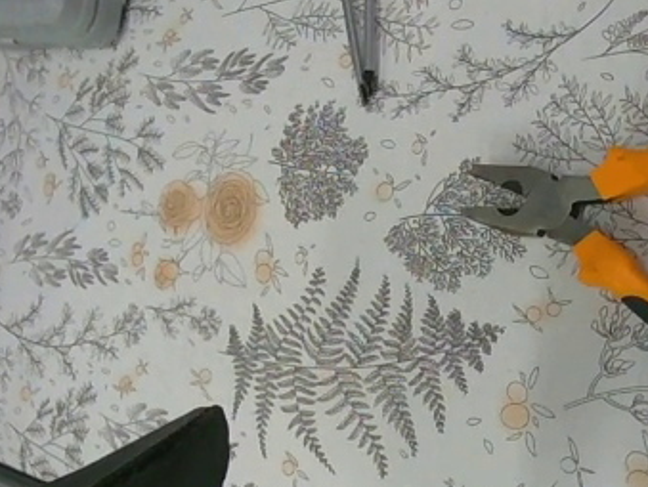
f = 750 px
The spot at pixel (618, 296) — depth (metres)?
Somewhere near 0.269 m.
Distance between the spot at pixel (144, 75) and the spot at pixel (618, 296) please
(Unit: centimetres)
Roughly 31.8 cm.
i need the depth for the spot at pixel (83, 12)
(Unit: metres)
Around 0.466 m.
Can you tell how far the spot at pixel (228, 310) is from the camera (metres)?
The depth is 0.407 m.
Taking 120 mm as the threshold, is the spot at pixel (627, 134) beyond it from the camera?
Yes.
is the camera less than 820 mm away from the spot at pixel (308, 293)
Yes.
